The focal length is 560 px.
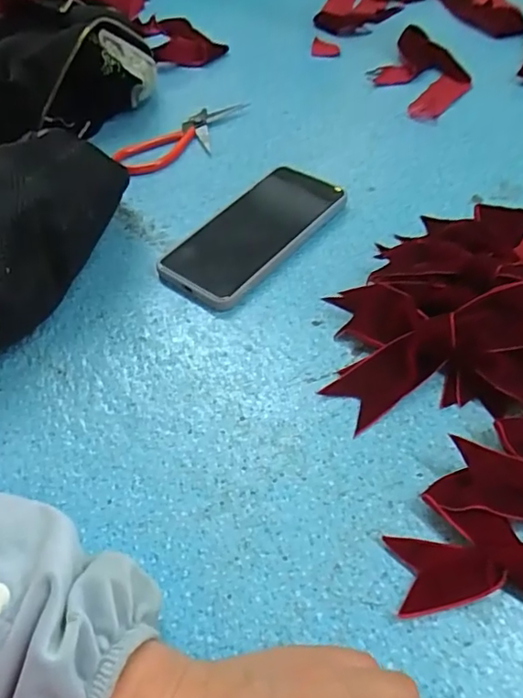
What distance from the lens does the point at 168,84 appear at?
0.666 metres

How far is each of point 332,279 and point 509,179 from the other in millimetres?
196

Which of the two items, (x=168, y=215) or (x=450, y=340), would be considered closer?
(x=450, y=340)

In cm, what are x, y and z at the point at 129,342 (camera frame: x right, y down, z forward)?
(-9.6, -0.5, 40.8)

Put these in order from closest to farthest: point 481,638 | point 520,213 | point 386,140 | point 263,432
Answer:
point 481,638, point 263,432, point 520,213, point 386,140

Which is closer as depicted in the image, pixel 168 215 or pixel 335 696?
pixel 335 696

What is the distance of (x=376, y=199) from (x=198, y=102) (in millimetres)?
245

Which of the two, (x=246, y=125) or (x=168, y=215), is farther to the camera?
(x=246, y=125)

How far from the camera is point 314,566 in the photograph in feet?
0.973

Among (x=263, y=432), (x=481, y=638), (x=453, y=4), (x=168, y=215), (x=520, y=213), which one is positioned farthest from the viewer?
(x=453, y=4)

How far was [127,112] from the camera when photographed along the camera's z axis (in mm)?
602

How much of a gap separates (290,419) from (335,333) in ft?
0.260

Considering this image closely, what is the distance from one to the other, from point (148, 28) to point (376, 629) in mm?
756

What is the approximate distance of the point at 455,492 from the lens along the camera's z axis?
1.007ft

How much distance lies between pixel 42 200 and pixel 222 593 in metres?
0.279

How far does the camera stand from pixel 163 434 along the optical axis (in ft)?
1.168

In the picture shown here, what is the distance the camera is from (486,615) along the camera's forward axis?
275mm

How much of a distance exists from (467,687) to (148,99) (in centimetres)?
58.3

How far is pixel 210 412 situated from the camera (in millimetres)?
363

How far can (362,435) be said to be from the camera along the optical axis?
34.4cm

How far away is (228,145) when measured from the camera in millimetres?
567

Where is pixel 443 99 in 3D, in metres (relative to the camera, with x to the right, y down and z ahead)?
(0.187, -0.256, 0.585)

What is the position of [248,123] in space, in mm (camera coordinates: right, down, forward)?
(-13, -232, 585)
